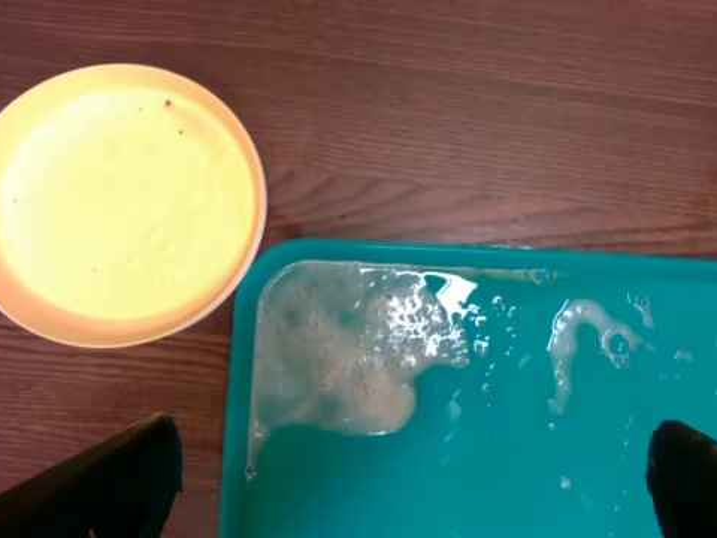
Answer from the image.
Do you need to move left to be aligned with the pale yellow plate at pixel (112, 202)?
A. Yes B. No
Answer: A.
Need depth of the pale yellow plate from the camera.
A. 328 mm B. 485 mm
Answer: A.
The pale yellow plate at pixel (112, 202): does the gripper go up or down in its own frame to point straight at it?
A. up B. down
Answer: B.
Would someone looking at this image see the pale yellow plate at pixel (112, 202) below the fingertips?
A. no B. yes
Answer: A.
